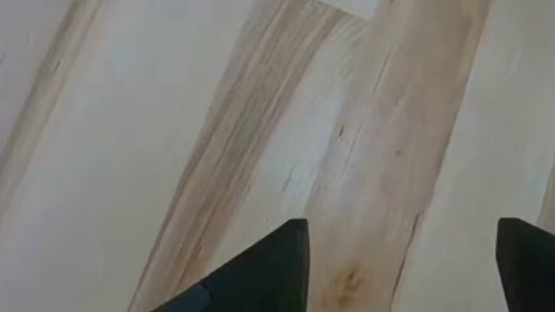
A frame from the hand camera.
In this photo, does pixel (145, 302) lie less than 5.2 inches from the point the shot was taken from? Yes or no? no
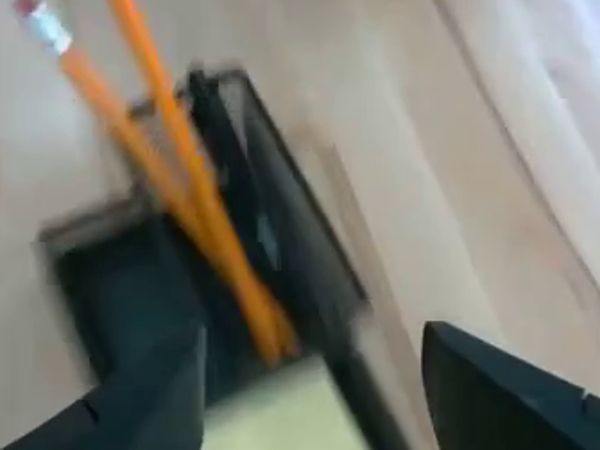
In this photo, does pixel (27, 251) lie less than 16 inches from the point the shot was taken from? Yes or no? yes
